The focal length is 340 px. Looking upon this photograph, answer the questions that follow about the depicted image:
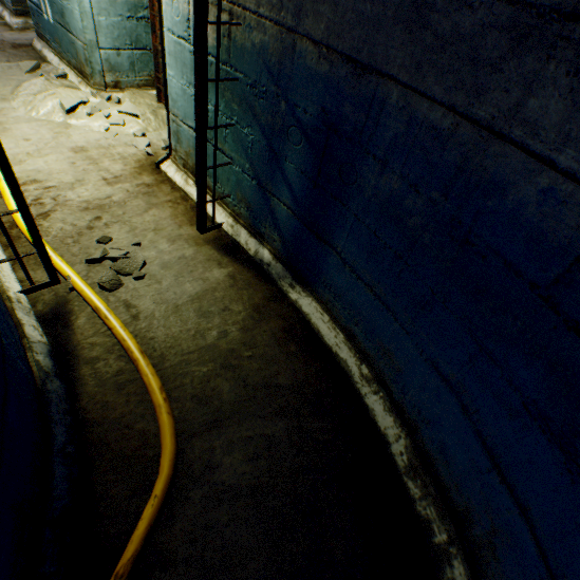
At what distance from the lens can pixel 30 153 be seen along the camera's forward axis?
331 centimetres

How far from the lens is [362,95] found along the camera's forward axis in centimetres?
161

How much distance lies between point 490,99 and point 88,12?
15.0 feet

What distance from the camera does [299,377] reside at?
2190 mm

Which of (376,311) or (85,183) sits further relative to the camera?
(85,183)

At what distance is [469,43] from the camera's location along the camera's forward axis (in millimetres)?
1174

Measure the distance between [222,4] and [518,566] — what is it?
3203 millimetres

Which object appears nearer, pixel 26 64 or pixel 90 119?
pixel 90 119

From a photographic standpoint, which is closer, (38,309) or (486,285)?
(486,285)

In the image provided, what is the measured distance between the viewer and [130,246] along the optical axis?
270 centimetres

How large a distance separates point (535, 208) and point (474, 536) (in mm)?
1414

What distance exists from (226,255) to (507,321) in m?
2.10

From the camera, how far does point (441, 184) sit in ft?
4.66

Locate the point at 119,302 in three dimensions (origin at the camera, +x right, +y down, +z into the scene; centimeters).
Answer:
(-117, 9, 232)

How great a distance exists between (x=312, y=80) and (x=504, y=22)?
0.97 meters

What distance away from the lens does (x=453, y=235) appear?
1427mm

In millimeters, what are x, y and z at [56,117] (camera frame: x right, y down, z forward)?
(-2702, -1995, 3846)

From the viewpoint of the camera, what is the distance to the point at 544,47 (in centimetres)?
101

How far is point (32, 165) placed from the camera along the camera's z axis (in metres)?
3.19

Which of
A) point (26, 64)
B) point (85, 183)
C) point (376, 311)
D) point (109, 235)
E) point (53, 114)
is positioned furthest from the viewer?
point (26, 64)

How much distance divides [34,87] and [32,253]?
3.41 meters

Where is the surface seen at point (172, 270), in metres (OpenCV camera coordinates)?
(-0.91, -0.15, 2.61)

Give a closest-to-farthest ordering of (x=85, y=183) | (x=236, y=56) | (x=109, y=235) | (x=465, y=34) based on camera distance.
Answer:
(x=465, y=34) < (x=236, y=56) < (x=109, y=235) < (x=85, y=183)
